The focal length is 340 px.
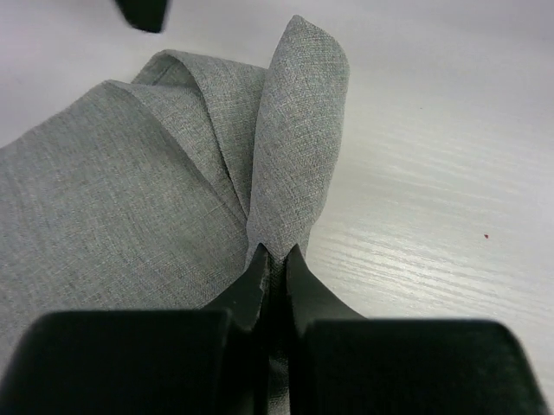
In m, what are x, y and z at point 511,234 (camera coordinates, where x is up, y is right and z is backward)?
(-0.013, 0.118, -0.173)

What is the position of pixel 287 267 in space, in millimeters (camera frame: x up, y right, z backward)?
(-20, 2, -115)

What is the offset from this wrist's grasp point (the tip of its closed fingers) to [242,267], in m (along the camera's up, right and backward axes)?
(-0.011, -0.018, -0.020)

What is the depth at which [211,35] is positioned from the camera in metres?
0.21

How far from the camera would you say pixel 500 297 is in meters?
0.16

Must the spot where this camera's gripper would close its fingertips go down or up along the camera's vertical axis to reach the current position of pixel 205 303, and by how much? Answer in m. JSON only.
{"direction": "down", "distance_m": 0.028}

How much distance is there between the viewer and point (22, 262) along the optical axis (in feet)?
0.56

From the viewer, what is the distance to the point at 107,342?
0.03m

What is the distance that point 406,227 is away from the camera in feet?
0.57

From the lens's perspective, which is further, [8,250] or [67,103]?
[67,103]

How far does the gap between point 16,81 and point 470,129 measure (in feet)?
0.88

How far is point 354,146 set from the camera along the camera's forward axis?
188 millimetres

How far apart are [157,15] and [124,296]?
12.7 cm

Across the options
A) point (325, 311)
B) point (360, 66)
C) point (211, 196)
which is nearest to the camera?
point (325, 311)

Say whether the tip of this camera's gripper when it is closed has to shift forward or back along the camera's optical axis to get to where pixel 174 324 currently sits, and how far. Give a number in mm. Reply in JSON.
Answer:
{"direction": "back", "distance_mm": 115}

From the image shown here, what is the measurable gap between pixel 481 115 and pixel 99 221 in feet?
0.72

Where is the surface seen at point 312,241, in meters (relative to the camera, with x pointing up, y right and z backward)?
(-0.017, 0.016, -0.173)

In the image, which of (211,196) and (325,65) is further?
(211,196)

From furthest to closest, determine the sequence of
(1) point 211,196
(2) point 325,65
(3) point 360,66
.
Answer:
(3) point 360,66 > (1) point 211,196 > (2) point 325,65

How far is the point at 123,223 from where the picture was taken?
17.7 centimetres

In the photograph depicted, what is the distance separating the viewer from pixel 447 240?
0.17 metres

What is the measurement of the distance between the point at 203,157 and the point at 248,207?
3.3 cm

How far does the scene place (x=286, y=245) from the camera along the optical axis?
136 millimetres

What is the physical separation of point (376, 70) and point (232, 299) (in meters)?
0.17

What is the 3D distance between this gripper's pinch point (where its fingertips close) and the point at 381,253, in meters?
0.06

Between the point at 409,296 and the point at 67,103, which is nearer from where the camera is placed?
the point at 409,296

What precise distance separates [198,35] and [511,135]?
0.635 ft
